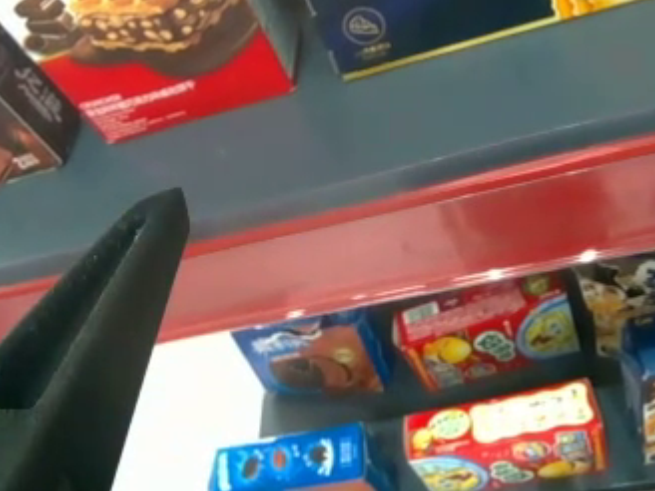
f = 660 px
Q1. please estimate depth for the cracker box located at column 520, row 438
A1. ~48.1 centimeters.

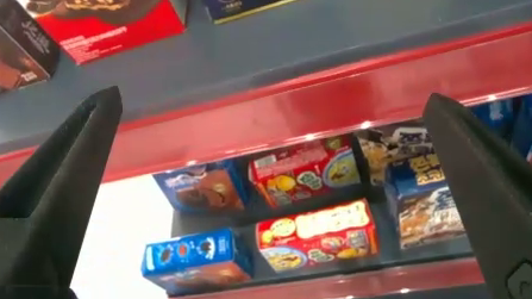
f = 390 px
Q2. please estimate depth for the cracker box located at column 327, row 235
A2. ~47.8 centimeters.

